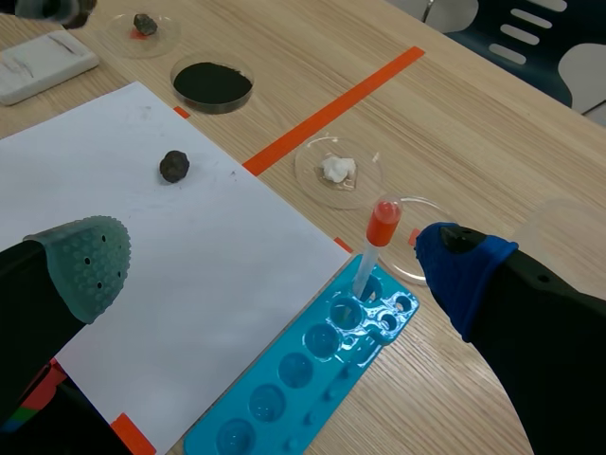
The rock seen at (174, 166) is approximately 2.5 cm in width.
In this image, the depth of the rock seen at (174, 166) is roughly 32.7 cm.
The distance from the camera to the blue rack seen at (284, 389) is 24.9 cm.
